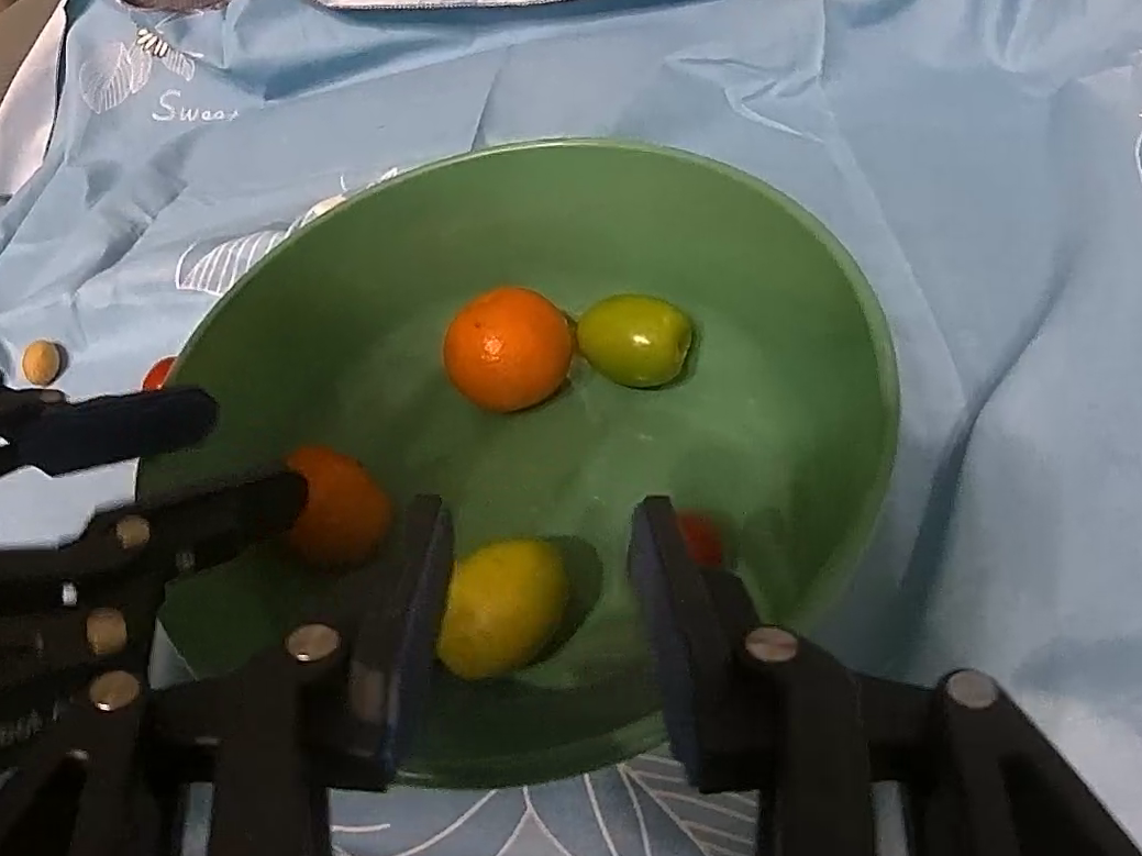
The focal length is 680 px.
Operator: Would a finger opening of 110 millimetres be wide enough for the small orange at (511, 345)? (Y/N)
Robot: Y.
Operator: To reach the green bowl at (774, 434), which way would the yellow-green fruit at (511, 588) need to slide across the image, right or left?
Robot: Right.
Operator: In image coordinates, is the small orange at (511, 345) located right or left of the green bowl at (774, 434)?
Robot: Left.
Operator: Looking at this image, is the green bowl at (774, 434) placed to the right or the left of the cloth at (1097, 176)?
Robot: Left.
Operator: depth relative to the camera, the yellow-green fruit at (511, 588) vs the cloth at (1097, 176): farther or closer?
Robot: Closer.
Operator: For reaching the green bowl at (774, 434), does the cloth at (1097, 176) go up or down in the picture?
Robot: Down.
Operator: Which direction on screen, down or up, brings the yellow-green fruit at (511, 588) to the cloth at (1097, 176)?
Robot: Up.
